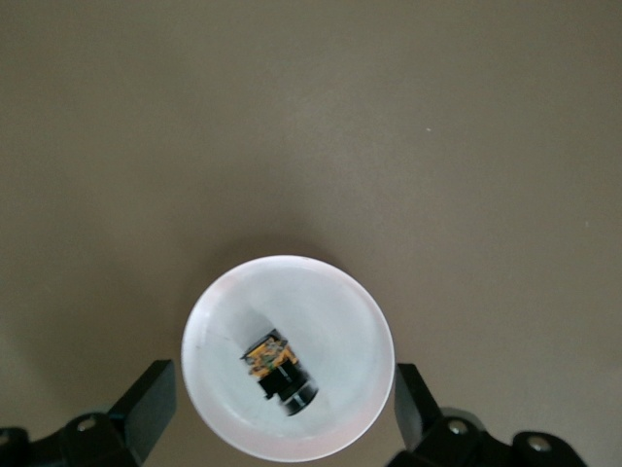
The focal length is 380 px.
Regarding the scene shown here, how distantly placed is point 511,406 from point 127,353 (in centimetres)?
35.7

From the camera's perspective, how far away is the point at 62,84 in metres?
0.34

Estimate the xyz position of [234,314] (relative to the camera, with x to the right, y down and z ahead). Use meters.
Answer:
(-0.071, 0.072, 0.338)

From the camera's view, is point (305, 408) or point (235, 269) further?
point (305, 408)

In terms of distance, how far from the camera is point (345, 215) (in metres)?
0.33

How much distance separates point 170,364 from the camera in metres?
0.15

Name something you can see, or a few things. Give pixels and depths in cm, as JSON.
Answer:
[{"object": "switch", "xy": [280, 371], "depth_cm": 31.1}, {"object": "plate", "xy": [339, 326], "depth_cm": 33.5}]

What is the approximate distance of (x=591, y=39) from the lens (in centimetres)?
31.5

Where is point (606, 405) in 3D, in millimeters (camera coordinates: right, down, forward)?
(263, 152, 335)

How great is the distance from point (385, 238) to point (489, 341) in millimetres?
132

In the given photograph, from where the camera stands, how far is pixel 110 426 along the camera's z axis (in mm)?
108

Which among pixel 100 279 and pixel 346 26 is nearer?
pixel 346 26

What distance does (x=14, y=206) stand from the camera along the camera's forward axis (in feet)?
1.13

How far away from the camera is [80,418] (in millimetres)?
106

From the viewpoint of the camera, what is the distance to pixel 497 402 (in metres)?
0.34

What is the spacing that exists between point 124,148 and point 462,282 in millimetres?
325

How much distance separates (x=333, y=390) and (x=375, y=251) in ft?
0.43
